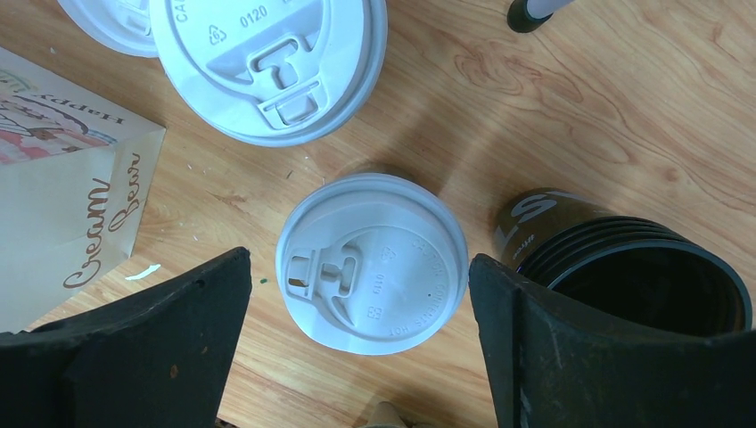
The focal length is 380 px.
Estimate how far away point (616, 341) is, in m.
0.061
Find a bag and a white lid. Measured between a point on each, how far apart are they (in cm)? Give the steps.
Bag: pixel (79, 146), depth ≈ 18.5 cm
White lid: pixel (371, 254), depth ≈ 16.6 cm
Difference across the image ≈ 15.2 cm
Depth difference = 18.5 - 16.6 = 1.9 cm
Total distance = √(difference across the image² + depth difference²) = √(15.2² + 1.9²) = 15.3 cm
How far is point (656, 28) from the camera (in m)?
0.219
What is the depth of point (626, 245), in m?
0.142
